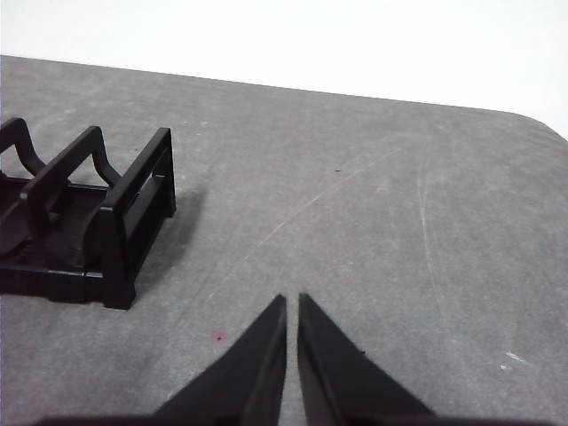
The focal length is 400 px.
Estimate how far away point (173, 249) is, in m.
0.314
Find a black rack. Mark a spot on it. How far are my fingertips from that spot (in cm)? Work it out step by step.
Where the fingertips would meet: at (294, 307), depth ~ 12.3 cm
Black rack: at (48, 244), depth ~ 24.2 cm
Forward = object depth - fingertip depth = 24.2 - 12.3 = 11.9 cm
Right of the fingertips ~ -14.7 cm
Down from the fingertips ~ -1.0 cm
Straight-line distance = sqrt(forward**2 + right**2 + down**2) = sqrt(11.9**2 + (-14.7)**2 + (-1.0)**2) = 18.9 cm
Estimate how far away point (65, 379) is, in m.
0.217
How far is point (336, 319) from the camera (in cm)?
27.4
